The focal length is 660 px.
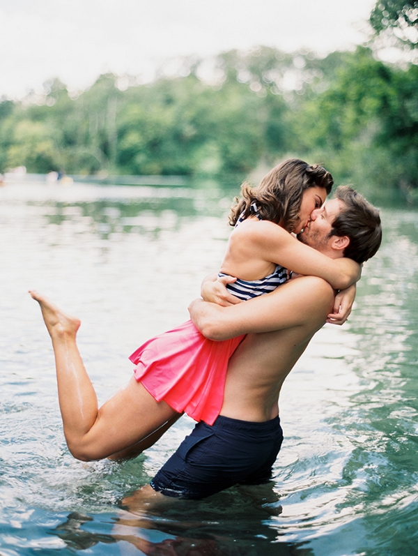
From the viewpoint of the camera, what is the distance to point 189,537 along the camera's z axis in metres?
3.16

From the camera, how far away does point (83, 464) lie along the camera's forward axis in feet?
13.0

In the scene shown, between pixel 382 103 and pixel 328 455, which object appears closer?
pixel 328 455

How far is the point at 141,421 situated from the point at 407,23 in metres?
17.4

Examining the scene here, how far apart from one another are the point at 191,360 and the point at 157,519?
2.70ft

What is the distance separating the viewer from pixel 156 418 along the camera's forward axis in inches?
126

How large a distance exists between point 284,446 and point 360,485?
0.69 metres

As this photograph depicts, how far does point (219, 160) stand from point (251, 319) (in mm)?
75629

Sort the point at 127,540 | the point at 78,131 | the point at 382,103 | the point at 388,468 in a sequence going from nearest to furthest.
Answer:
the point at 127,540
the point at 388,468
the point at 382,103
the point at 78,131

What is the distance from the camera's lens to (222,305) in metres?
3.15

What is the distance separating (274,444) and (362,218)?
1208mm

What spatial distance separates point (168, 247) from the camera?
48.6 ft

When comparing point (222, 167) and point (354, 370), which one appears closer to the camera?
point (354, 370)

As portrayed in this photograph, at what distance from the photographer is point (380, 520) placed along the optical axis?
11.4 feet

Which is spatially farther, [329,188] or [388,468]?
[388,468]

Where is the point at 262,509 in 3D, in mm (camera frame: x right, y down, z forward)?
(288, 1252, 3551)

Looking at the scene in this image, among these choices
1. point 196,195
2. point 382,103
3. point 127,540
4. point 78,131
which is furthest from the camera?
point 78,131

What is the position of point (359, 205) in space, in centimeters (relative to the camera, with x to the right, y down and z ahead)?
(72, -35, 312)

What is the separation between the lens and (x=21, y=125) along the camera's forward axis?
78875mm

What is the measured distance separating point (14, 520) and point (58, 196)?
104 feet

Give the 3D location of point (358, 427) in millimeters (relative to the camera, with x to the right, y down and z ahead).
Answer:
(1083, 1085, 4754)

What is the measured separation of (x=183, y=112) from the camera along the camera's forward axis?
262 ft

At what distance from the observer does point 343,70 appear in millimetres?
32625
